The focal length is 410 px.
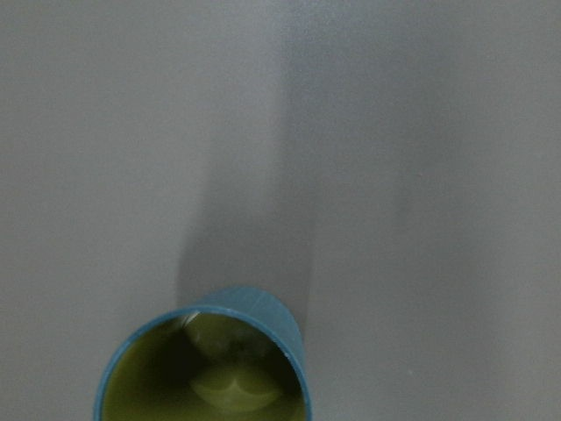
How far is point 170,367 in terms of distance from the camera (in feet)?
0.764

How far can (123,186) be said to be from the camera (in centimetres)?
25.7

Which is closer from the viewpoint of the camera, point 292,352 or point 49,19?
point 292,352

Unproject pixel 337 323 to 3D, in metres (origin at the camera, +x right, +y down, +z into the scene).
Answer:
(0.035, 0.070, 0.249)

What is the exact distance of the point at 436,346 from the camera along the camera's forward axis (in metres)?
0.247

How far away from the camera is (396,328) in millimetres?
248

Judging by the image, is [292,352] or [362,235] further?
[362,235]

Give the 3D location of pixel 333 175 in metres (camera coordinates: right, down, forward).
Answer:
(0.033, -0.021, 0.255)

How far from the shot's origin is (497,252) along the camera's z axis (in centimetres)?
25.0

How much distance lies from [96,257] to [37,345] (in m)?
0.065

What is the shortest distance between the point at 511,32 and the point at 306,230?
18.2 centimetres

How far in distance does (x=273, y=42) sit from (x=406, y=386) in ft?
0.756

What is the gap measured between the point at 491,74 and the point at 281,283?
0.188 meters

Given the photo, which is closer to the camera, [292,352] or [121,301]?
[292,352]

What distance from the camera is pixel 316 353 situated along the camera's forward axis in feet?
0.815

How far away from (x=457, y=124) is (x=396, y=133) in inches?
1.51

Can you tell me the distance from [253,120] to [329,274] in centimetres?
10.8

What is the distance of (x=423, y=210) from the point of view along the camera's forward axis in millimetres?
253

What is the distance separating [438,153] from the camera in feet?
0.835

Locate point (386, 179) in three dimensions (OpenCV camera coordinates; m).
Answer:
(0.066, -0.019, 0.254)

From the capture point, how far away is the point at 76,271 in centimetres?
25.4
